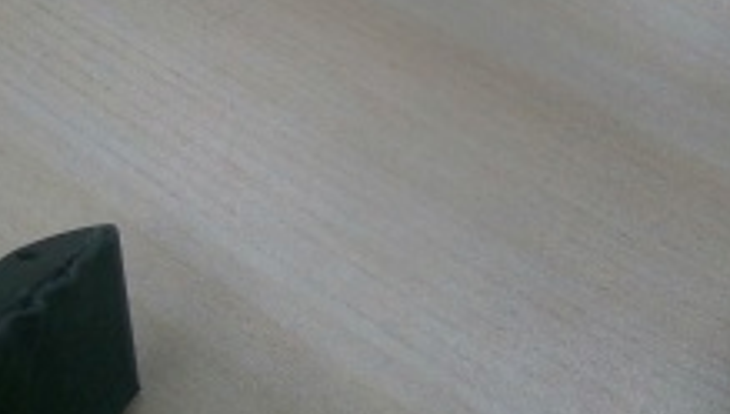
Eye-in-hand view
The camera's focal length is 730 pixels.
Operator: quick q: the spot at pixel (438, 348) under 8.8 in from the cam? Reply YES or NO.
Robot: YES
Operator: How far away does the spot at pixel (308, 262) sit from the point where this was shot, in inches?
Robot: Close to 4.4 in.
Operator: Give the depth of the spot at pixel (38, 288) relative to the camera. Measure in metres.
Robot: It's 0.070 m away.
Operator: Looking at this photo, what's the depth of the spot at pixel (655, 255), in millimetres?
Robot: Looks like 109 mm.
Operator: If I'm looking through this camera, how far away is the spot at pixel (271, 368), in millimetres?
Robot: It's 105 mm away.
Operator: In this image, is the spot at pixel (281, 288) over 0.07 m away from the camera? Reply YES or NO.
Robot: YES
